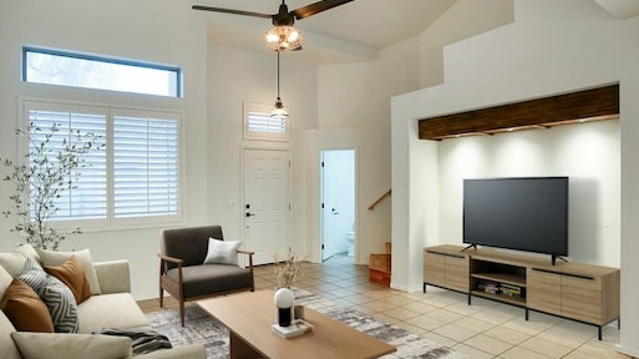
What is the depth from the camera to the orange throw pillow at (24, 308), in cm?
197.7
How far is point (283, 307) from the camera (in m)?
2.680
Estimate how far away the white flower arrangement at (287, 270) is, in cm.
280.7
